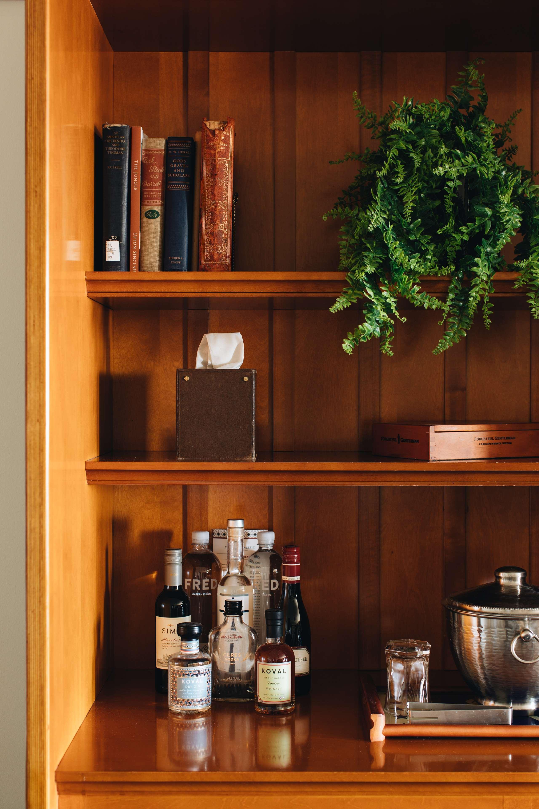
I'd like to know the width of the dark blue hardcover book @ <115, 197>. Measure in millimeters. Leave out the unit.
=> 41
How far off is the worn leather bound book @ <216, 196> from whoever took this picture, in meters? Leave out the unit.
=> 1.651
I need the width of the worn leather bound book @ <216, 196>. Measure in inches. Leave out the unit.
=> 1.9
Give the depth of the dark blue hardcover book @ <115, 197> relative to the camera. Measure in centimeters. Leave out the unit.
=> 166.0
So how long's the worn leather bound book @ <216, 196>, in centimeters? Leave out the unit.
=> 23.6
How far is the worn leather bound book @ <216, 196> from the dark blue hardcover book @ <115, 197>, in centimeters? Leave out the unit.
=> 16.2
